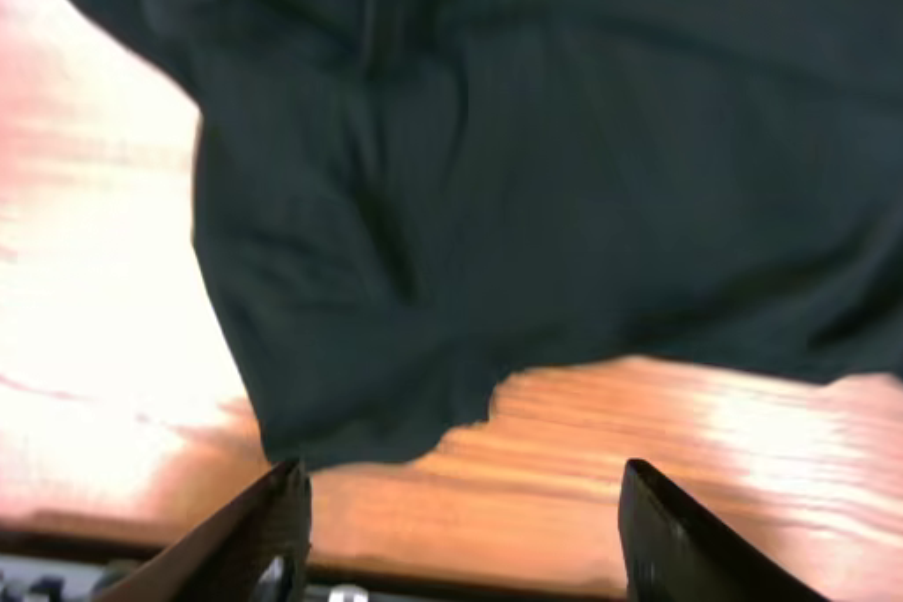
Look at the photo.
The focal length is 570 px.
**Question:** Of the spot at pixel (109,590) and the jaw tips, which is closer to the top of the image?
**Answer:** the jaw tips

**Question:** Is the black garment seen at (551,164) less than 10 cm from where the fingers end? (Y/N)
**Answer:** N

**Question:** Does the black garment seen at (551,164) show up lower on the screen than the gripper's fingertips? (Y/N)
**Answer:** N

